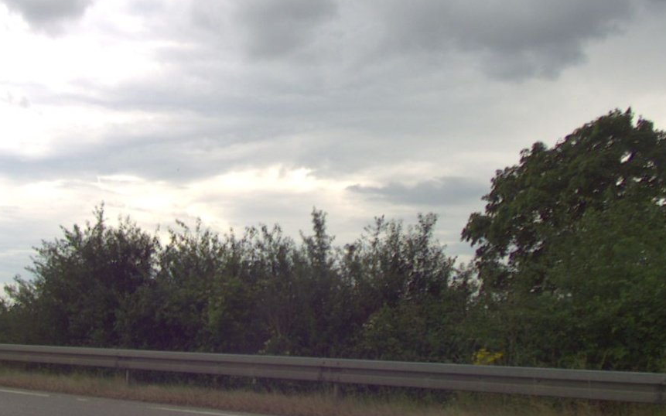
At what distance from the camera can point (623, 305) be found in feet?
34.0

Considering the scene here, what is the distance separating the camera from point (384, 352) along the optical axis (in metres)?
11.7

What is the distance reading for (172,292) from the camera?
14.1 m

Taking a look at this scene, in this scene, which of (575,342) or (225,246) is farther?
(225,246)

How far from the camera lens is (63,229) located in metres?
16.6

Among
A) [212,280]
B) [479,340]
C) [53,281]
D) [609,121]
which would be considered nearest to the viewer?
[479,340]

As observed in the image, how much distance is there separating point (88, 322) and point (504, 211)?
20309 mm

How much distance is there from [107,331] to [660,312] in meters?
9.88

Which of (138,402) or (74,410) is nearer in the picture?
(74,410)

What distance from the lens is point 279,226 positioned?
13695mm

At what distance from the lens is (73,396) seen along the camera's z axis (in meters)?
12.0

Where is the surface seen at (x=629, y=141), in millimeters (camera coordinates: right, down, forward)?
(10655, -2264, 31638)

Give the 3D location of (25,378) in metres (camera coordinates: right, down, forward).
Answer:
(-5.80, 3.11, 13.70)

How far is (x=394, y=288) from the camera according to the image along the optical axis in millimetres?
12976

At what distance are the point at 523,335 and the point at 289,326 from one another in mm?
3832

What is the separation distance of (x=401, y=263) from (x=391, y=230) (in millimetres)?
1711

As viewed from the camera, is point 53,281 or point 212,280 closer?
point 212,280

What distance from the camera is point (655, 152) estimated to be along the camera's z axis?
31.2 meters

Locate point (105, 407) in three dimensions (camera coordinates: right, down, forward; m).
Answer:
(-3.29, 2.80, 10.70)

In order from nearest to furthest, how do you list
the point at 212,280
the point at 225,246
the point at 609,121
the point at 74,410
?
the point at 74,410 < the point at 212,280 < the point at 225,246 < the point at 609,121

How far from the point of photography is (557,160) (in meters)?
32.5

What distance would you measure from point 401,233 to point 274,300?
2.43m

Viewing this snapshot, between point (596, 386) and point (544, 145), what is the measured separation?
24660 millimetres
